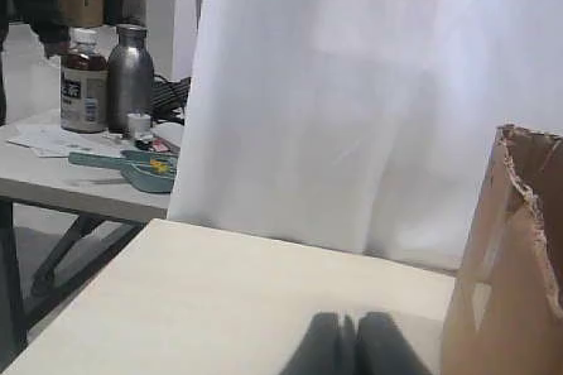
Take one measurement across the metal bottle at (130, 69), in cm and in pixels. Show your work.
True size ~ 14.1 cm
Endpoints: (130, 25), (130, 113)
Size in the image = 113 - 25 = 88 px
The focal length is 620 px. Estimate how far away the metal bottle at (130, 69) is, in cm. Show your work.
Distance from the camera = focal length * true size / size in the image = 620 * 14.1 / 88 = 99.3 cm
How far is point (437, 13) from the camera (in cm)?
62.3
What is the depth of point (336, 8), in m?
0.62
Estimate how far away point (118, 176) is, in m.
0.85
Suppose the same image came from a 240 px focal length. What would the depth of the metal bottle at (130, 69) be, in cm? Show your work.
Distance from the camera = focal length * true size / size in the image = 240 * 14.1 / 88 = 38.5 cm
